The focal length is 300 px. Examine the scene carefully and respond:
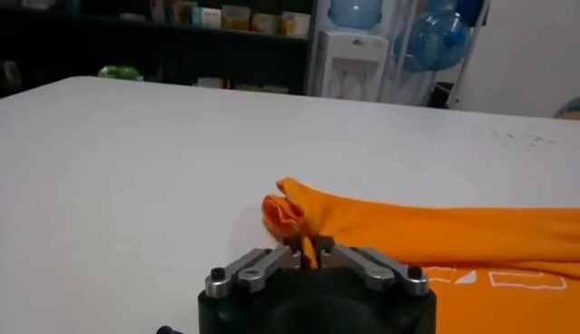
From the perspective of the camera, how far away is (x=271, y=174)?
340mm

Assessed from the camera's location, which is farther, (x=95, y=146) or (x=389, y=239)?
(x=95, y=146)

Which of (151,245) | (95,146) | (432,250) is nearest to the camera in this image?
(151,245)

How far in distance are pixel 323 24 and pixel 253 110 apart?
1.28 meters

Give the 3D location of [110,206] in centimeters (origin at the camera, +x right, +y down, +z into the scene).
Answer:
(-15.9, 3.1, 26.3)

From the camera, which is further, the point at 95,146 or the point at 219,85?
the point at 219,85

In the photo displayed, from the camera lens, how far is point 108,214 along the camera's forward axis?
0.25m

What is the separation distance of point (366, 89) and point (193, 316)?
1501mm

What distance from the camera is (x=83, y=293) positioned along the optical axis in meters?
0.19

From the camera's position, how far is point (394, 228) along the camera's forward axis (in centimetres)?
27.6

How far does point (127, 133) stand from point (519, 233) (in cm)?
46.5

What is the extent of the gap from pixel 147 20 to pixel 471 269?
186.6cm

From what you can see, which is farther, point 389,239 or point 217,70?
point 217,70

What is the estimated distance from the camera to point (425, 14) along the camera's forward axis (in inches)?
57.55

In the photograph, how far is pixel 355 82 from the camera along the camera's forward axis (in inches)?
59.05

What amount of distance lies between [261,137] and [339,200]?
0.18 meters

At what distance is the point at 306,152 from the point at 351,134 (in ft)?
0.36

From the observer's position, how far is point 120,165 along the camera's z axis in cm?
32.5

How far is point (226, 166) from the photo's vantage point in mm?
347

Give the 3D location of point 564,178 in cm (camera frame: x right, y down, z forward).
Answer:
(37.4, 0.9, 40.4)

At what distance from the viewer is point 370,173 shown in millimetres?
365

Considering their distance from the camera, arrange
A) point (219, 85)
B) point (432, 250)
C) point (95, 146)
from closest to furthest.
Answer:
point (432, 250), point (95, 146), point (219, 85)

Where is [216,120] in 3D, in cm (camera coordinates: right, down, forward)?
(-11.8, -8.2, 47.6)
